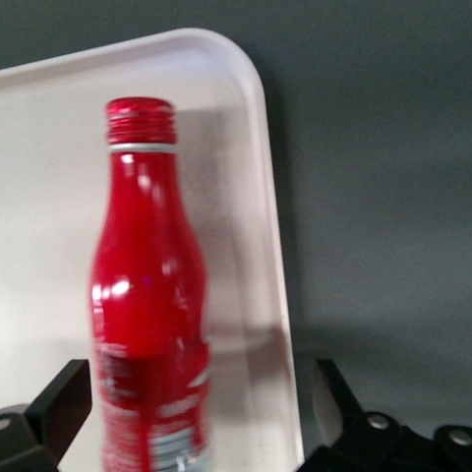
To center the gripper on the tray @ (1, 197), go left or right?
Answer: Left.
As the gripper's camera sees it, which way, up or down, to aim at the bottle?
Answer: Up.
Should you shift left or right to be lined up with the bottle?
Answer: Left.
If we only count the gripper's forward direction, how far is the tray from the fingertips? Give it in inches.
Answer: 2.7 inches.
